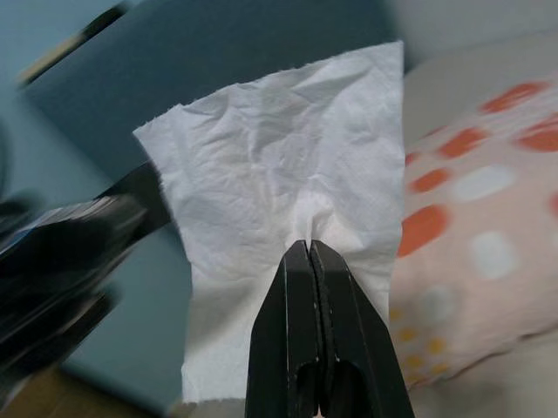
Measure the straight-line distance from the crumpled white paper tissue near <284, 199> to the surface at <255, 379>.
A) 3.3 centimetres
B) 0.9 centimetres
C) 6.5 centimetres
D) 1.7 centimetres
C
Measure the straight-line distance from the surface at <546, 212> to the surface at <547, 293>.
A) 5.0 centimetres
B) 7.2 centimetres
B
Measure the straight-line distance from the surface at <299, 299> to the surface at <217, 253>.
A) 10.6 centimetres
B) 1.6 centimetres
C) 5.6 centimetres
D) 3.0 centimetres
C
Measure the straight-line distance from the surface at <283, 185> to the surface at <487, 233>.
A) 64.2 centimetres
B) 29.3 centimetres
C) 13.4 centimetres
B
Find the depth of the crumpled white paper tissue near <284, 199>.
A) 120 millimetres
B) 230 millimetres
A
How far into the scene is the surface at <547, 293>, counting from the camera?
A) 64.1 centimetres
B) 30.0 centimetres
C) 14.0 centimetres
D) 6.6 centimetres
B
